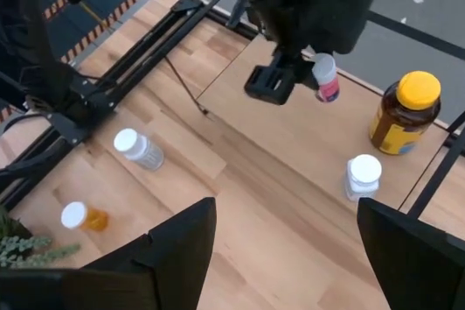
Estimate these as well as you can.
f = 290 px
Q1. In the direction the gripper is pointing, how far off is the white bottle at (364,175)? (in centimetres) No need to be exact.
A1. 24 cm

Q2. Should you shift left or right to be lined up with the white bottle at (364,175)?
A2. right

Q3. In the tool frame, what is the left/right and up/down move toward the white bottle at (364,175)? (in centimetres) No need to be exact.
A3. 12 cm right, 9 cm down

